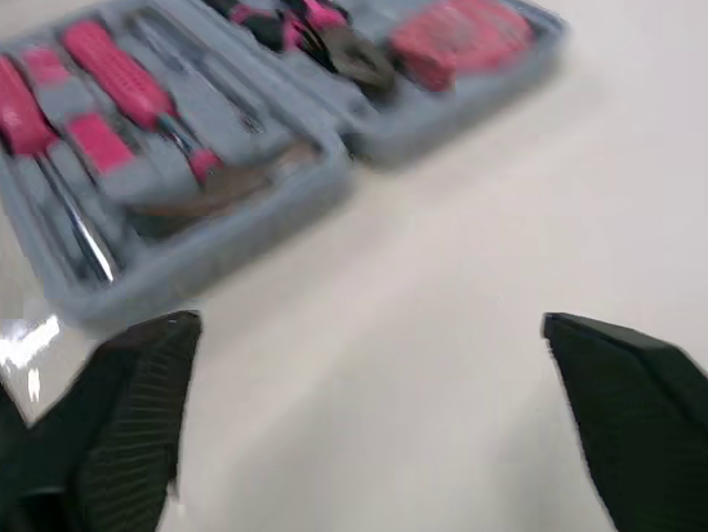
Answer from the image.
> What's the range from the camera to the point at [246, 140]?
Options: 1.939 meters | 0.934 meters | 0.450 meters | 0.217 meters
0.217 meters
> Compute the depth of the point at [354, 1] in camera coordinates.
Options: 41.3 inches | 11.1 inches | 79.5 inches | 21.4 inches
11.1 inches
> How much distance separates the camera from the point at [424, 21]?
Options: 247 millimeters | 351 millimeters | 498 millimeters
247 millimeters
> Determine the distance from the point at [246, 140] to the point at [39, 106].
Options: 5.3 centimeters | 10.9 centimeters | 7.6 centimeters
10.9 centimeters
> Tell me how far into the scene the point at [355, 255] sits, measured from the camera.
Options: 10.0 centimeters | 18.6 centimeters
18.6 centimeters
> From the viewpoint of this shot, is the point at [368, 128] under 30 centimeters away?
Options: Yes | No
Yes
